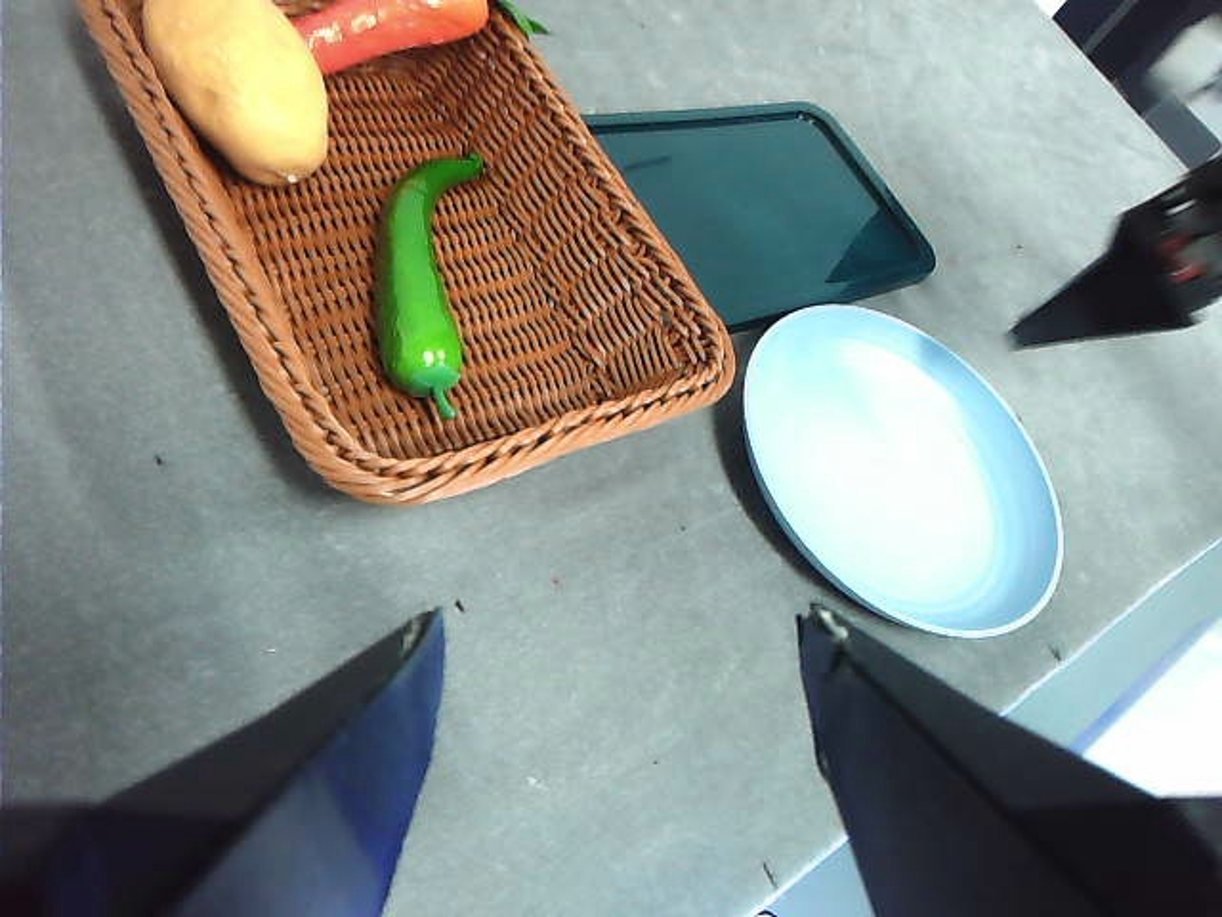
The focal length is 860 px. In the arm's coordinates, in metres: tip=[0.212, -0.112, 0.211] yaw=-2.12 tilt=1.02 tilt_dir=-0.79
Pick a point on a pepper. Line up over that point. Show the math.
Pepper: pixel (417, 287)
Going straight down, the gripper lands at: (405, 877)
Error right in the picture ~ -0.034 m
Error up in the picture ~ 0.213 m
Picture right, in the arm's axes = (cos(yaw), sin(yaw)) = (cos(-2.12), sin(-2.12)) = (-0.522, -0.853)
Picture up, in the arm's axes = (-sin(yaw), cos(yaw)) = (0.853, -0.522)
Move = error right * picture right + error up * picture up = -0.034 * (-0.522, -0.853) + 0.213 * (0.853, -0.522) = (0.199, -0.082) m
New position = tip + move = (0.212, -0.112) + (0.199, -0.082) = (0.411, -0.194) m
Distance to move = sqrt(0.199**2 + (-0.082)**2) = 0.215 m
Lined up before the move (within 0.02 m)? 0.215 >= 0.02, so no
